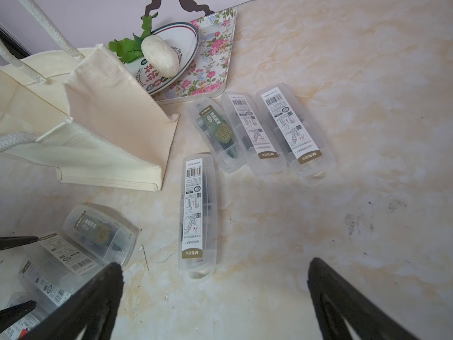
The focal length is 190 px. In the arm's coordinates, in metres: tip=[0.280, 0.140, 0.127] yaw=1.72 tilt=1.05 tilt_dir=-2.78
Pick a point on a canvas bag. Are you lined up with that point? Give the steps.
Canvas bag: at (83, 91)
Where the gripper would land if lowered vertically: (257, 281)
Offset right in the picture ≈ -0.143 m
Offset up in the picture ≈ 0.159 m
Picture right, in the arm's axes = (cos(yaw), sin(yaw)) = (cos(1.72), sin(1.72)) = (-0.149, 0.989)
Picture up, in the arm's axes = (-sin(yaw), cos(yaw)) = (-0.989, -0.149)
Move = offset right × picture right + offset up × picture up = -0.143 × (-0.149, 0.989) + 0.159 × (-0.989, -0.149) = (-0.136, -0.165) m
New position = tip + move = (0.280, 0.140) + (-0.136, -0.165) = (0.144, -0.025) m
Length of the move = √((-0.136)² + (-0.165)²) = 0.214 m
Lined up (within 0.02 m)? 0.214 ≥ 0.02, so no
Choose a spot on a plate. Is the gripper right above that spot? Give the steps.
Plate: at (179, 34)
Where the gripper would land if lowered vertically: (257, 281)
Offset right in the picture ≈ -0.110 m
Offset up in the picture ≈ 0.421 m
Picture right, in the arm's axes = (cos(yaw), sin(yaw)) = (cos(1.72), sin(1.72)) = (-0.149, 0.989)
Picture up, in the arm's axes = (-sin(yaw), cos(yaw)) = (-0.989, -0.149)
Move = offset right × picture right + offset up × picture up = -0.110 × (-0.149, 0.989) + 0.421 × (-0.989, -0.149) = (-0.400, -0.172) m
New position = tip + move = (0.280, 0.140) + (-0.400, -0.172) = (-0.120, -0.032) m
Length of the move = √((-0.400)² + (-0.172)²) = 0.435 m
Lined up (within 0.02 m)? 0.435 ≥ 0.02, so no
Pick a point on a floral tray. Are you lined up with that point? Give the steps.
Floral tray: at (202, 80)
Where the gripper would land if lowered vertically: (257, 281)
Offset right in the picture ≈ -0.063 m
Offset up in the picture ≈ 0.290 m
Picture right, in the arm's axes = (cos(yaw), sin(yaw)) = (cos(1.72), sin(1.72)) = (-0.149, 0.989)
Picture up, in the arm's axes = (-sin(yaw), cos(yaw)) = (-0.989, -0.149)
Move = offset right × picture right + offset up × picture up = -0.063 × (-0.149, 0.989) + 0.290 × (-0.989, -0.149) = (-0.277, -0.106) m
New position = tip + move = (0.280, 0.140) + (-0.277, -0.106) = (0.003, 0.034) m
Length of the move = √((-0.277)² + (-0.106)²) = 0.297 m
Lined up (within 0.02 m)? 0.297 ≥ 0.02, so no
